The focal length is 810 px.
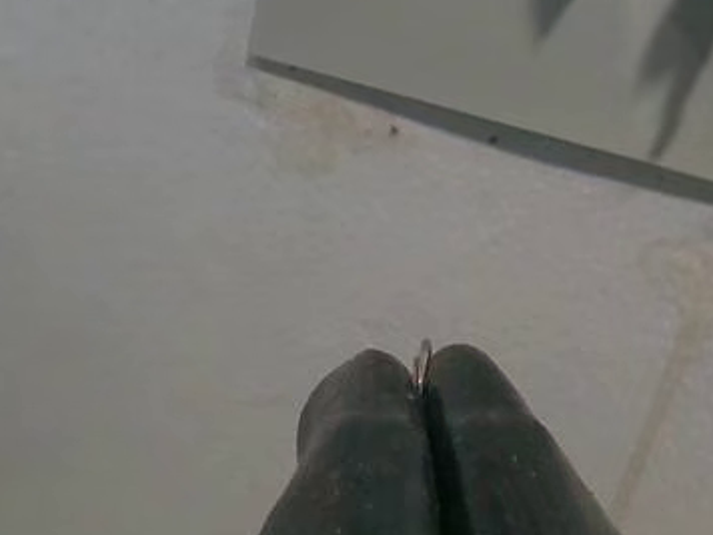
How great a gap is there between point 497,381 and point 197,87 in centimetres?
38.4

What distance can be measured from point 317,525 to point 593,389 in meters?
0.34

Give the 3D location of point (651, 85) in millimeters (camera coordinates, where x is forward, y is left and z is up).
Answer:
(342, -120, 73)

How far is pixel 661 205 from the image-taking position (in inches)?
13.95

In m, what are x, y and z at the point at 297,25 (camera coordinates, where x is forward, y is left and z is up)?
(0.407, 0.029, 0.116)

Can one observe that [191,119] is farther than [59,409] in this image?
No

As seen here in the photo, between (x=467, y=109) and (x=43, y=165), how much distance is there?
269 millimetres

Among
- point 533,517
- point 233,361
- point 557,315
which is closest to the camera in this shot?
point 533,517

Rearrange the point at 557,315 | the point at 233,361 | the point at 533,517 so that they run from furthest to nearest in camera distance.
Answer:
the point at 233,361 → the point at 557,315 → the point at 533,517

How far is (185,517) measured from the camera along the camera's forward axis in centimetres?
52.1

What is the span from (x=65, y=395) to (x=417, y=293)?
10.62 inches

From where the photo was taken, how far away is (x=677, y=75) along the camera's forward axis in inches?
13.27

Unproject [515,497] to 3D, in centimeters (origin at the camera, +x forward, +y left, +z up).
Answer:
(6.5, -1.3, -1.9)

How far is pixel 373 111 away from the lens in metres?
0.40

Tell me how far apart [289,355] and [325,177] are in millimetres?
104

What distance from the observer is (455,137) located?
387 millimetres

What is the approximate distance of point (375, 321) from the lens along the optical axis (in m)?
0.43

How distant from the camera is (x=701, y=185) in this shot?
0.35 metres

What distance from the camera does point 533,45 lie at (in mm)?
359

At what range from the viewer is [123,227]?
48.6 cm

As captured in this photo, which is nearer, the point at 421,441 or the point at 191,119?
the point at 421,441

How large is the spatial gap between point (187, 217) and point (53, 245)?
4.25 inches

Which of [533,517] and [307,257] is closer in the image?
[533,517]
